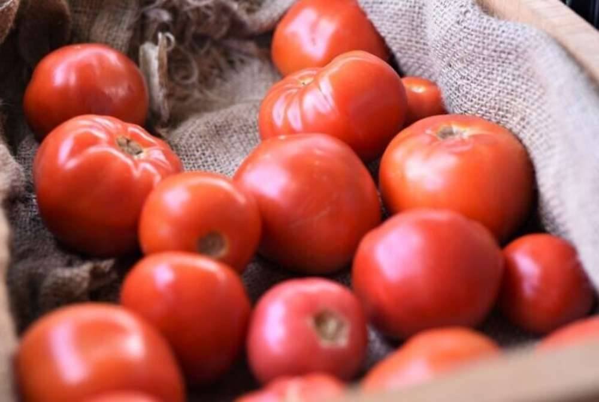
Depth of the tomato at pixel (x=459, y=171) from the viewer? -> Roughly 26.6 inches
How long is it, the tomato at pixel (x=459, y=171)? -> Roughly 3.1 inches
